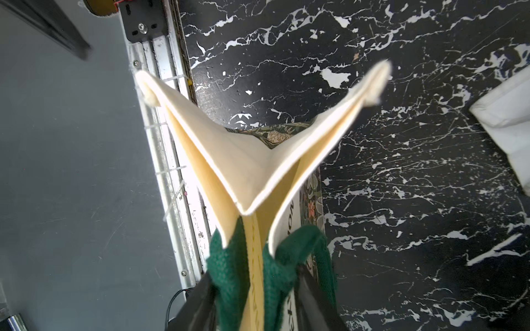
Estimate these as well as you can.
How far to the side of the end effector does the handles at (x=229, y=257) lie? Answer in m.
0.011 metres left
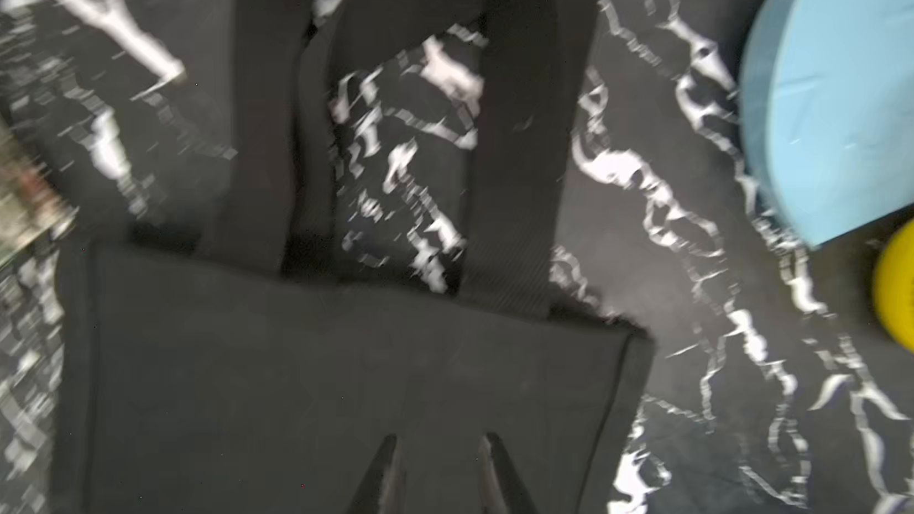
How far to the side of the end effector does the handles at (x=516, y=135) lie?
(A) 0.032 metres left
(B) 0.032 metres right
(B) 0.032 metres right
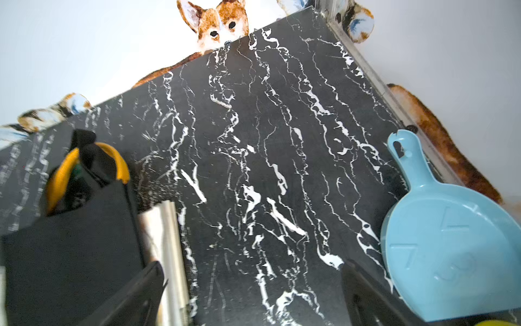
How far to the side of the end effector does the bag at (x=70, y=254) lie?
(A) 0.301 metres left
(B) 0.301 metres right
(A) 0.301 metres left
